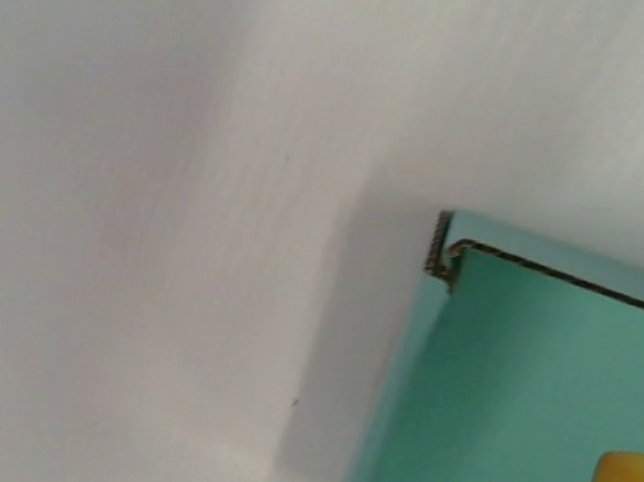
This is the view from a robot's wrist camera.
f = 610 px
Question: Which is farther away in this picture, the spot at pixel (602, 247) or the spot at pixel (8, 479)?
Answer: The spot at pixel (8, 479) lies farther out.

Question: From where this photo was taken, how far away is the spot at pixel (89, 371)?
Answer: The camera is 206 mm from the spot at pixel (89, 371).

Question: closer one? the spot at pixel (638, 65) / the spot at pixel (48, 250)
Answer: The spot at pixel (638, 65) is closer to the camera.

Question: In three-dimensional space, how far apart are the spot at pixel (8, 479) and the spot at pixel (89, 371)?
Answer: That's roughly 76 mm.

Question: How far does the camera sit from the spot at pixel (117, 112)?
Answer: About 175 mm.

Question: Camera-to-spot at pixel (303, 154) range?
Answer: I'd say 161 mm.

